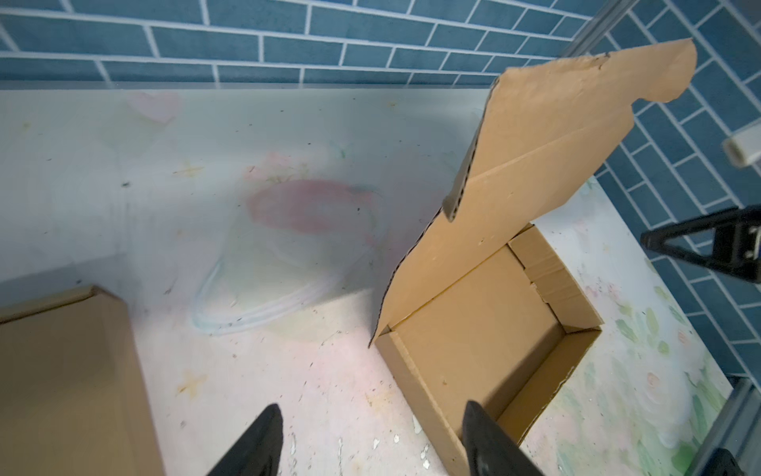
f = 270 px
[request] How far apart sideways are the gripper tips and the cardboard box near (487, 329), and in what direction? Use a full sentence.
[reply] To line the gripper up with the cardboard box near (487, 329), it needs to move 16.6 cm right.
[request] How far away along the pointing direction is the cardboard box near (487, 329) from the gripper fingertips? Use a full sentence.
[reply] Along the gripper's pointing direction, the cardboard box near (487, 329) lies ahead of the fingertips by 22.5 cm.
